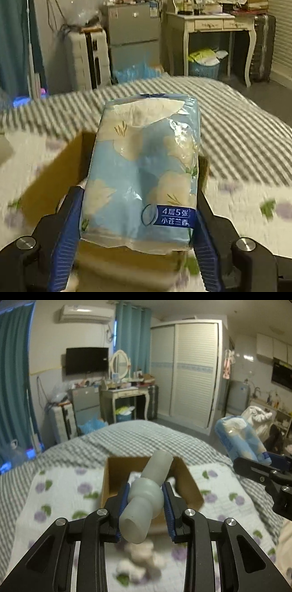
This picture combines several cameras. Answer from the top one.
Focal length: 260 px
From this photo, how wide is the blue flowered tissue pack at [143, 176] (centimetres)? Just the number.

4.8

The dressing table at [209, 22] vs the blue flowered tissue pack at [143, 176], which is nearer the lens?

blue flowered tissue pack

